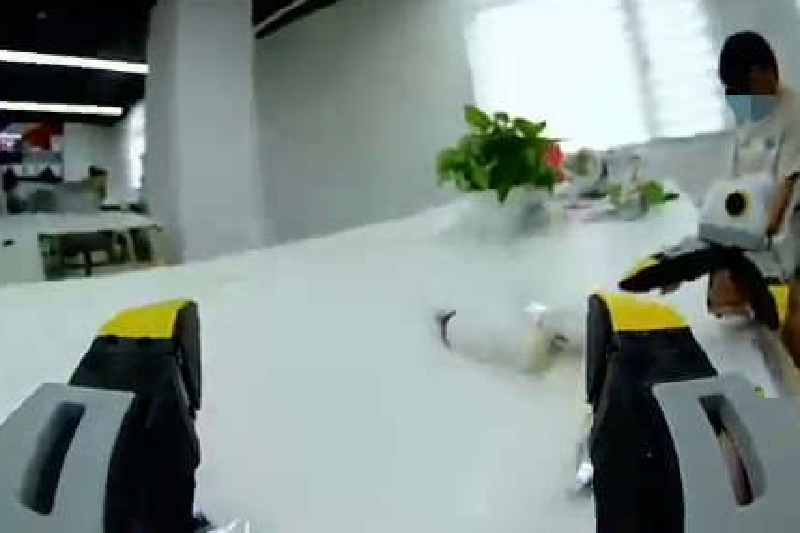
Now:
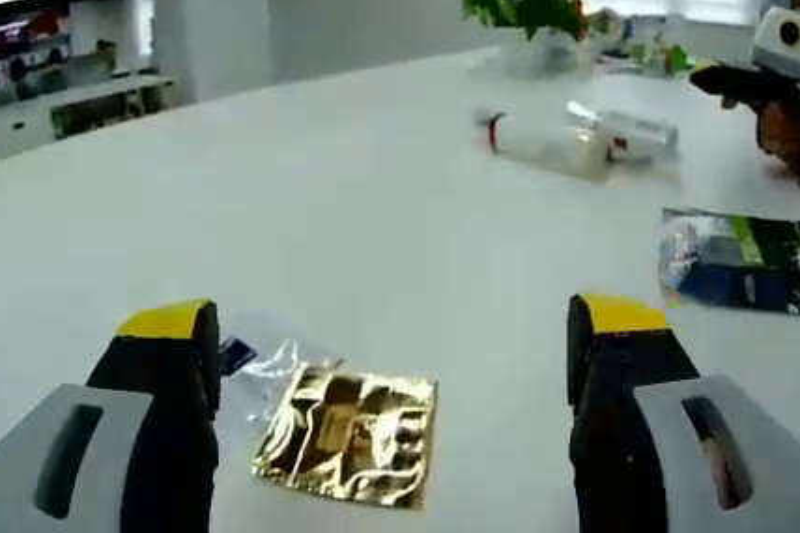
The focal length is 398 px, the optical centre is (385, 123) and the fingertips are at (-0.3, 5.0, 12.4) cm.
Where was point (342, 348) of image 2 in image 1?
[286, 529]
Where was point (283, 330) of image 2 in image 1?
[238, 510]
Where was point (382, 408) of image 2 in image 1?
out of view
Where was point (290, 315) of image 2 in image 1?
[247, 499]
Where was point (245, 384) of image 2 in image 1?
out of view
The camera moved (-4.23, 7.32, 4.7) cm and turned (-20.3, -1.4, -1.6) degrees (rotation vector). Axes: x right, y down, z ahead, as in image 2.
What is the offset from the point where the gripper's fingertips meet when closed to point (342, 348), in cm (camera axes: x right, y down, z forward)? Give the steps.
In image 1: (286, 529)
Lens distortion: too large to triangulate
Estimated depth ≈ 16.9 cm
Right of the camera ≈ -2.1 cm
Down from the camera ≈ 10.9 cm
From the fingertips = (right, down, depth) − fingertips = (-2.1, 10.9, 16.9) − (-0.3, 5.0, 12.4) = (-1.8, 5.9, 4.5) cm
Is that point where the fingertips would close? no
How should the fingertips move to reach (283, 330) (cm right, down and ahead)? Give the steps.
In image 1: (238, 510)
Lens distortion: too large to triangulate
Estimated depth ≈ 18.3 cm
Right of the camera ≈ -5.4 cm
Down from the camera ≈ 10.8 cm
From the fingertips = (right, down, depth) − fingertips = (-5.4, 10.8, 18.3) − (-0.3, 5.0, 12.4) = (-5.1, 5.8, 5.9) cm
Is that point where the fingertips would close? no
